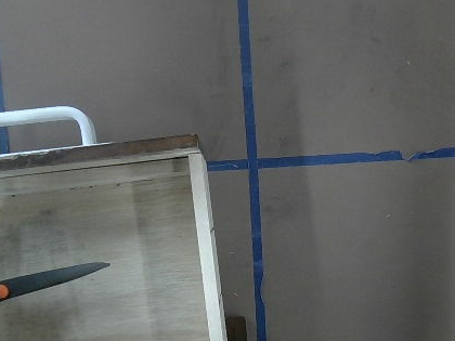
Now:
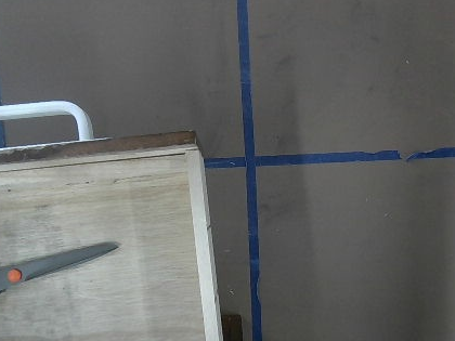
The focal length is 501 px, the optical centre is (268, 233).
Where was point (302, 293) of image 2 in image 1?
[306, 295]
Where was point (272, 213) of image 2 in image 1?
[275, 215]
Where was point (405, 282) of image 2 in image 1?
[409, 282]
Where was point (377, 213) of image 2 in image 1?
[380, 214]
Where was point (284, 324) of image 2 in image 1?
[288, 325]
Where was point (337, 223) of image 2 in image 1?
[340, 224]
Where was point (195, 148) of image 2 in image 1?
[198, 152]
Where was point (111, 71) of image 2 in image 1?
[113, 76]
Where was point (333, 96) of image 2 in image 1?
[334, 98]
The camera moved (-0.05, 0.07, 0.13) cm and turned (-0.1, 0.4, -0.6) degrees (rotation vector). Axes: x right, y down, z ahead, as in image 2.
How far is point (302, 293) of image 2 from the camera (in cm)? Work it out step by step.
Same point in image 1: (306, 295)
Lens distortion: small
Corrected for the turn = (306, 295) rotated by (0.1, -0.4, 0.6) degrees = (302, 294)
Shift in y = 294 − 293 = 1 px, too small to triangulate
Depth by eye ≈ 52.4 cm
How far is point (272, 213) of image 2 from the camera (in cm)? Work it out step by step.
Same point in image 1: (275, 215)
Lens distortion: small
Corrected for the turn = (275, 215) rotated by (0.1, -0.4, 0.6) degrees = (272, 214)
Shift in y = 214 − 213 = 1 px, too small to triangulate
Depth by eye ≈ 51.0 cm
